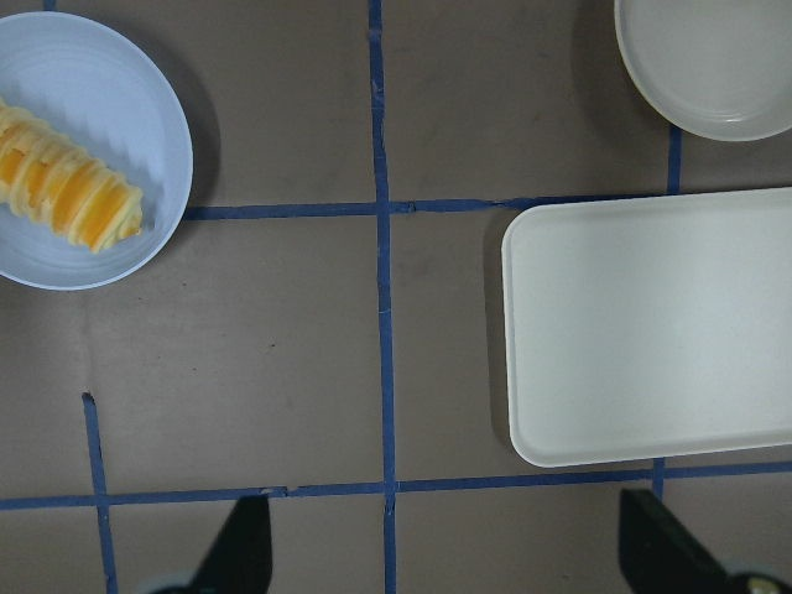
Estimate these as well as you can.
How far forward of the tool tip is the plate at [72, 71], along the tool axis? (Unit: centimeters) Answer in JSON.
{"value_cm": 29.2}
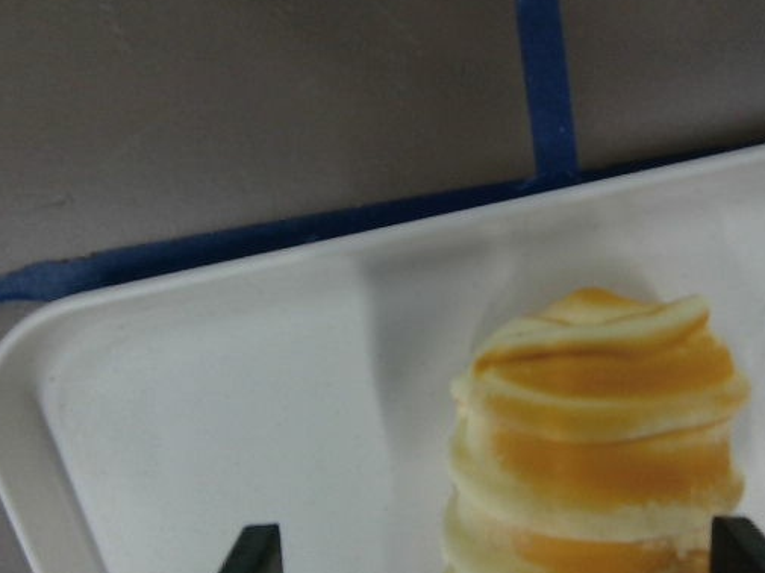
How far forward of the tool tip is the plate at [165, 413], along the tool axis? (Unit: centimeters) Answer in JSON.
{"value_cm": 1.5}
